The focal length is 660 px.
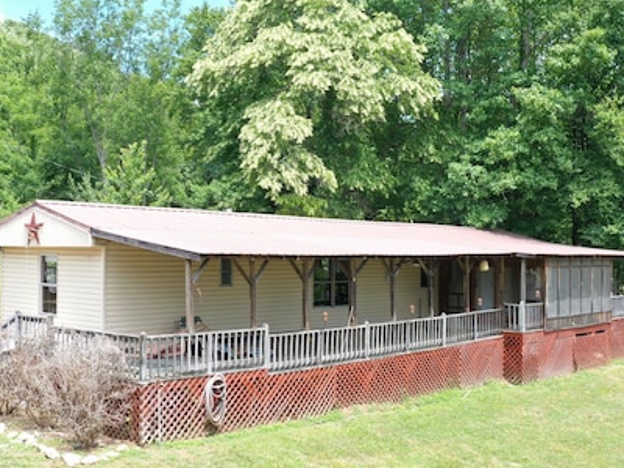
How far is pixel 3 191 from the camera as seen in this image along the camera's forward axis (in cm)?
3484

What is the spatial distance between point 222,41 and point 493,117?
39.6 ft

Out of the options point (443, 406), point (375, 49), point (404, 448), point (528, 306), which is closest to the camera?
point (404, 448)

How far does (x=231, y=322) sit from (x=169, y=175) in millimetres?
20893

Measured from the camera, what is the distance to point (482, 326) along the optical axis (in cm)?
1732

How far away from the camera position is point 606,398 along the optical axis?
16.2 m

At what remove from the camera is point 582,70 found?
2642 centimetres

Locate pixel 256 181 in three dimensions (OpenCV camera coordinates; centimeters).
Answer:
(-211, -199, 2553)

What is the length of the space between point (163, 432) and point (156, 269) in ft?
14.7

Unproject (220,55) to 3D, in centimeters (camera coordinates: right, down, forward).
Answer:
(-368, -724, 2734)

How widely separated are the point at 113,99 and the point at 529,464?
3064 cm

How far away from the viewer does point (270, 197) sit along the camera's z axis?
2670 cm

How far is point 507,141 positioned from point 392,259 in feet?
42.0

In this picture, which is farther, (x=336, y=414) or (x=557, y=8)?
(x=557, y=8)

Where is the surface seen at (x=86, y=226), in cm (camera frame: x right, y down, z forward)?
(-418, -12, 1246)

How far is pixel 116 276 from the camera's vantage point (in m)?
13.4

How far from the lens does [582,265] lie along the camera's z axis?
2019cm

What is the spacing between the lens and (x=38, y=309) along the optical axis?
1519 cm

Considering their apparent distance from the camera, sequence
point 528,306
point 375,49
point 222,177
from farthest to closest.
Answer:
point 222,177, point 375,49, point 528,306

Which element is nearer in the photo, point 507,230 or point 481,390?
point 481,390

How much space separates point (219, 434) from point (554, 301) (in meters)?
11.7

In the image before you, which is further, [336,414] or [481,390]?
[481,390]

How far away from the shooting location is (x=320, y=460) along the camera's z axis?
1019cm
